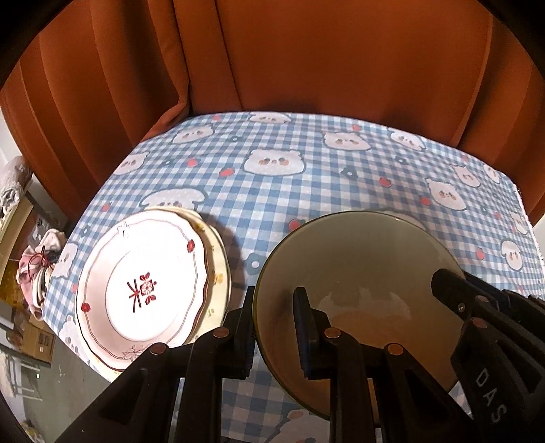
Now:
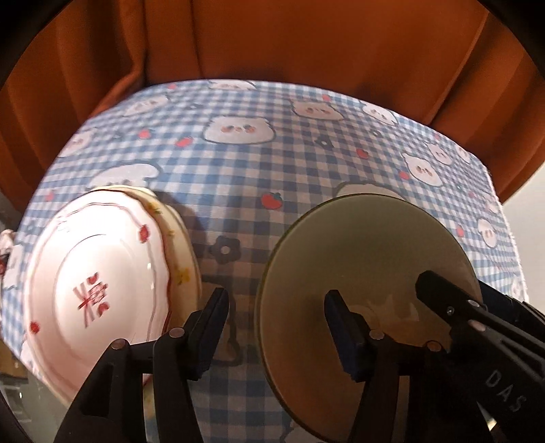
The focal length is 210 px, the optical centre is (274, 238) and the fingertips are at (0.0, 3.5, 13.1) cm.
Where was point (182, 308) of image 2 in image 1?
[213, 302]
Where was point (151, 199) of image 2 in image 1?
[197, 220]
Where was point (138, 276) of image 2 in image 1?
[183, 277]
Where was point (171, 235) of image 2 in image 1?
[212, 249]
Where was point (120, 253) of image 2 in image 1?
[170, 258]
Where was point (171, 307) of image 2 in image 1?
[205, 300]
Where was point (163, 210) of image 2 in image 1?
[207, 229]
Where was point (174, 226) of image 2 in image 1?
[214, 242]
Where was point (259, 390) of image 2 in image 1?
[266, 380]
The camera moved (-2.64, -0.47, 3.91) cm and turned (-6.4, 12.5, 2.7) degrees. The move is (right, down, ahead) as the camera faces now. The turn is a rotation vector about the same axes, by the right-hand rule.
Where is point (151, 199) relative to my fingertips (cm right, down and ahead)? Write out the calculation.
Same point in image 1: (197, 220)
Lens distortion: too large to triangulate
Estimated depth: about 14.9 cm
Right of the camera: about -10.2 cm
Down from the camera: about -3.2 cm
From the fingertips = (right, down, depth) - fingertips = (-10.2, -3.2, 14.9) - (0.0, 3.5, 13.1) = (-10.2, -6.7, 1.8) cm
Is that point where the fingertips would close? no
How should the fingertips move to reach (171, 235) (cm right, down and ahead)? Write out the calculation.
Same point in image 1: (212, 249)
Lens distortion: too large to triangulate
Estimated depth: about 13.6 cm
Right of the camera: about -7.3 cm
Down from the camera: about -0.2 cm
From the fingertips = (right, down, depth) - fingertips = (-7.3, -0.2, 13.6) - (0.0, 3.5, 13.1) = (-7.3, -3.7, 0.5) cm
Is that point where the fingertips would close? no
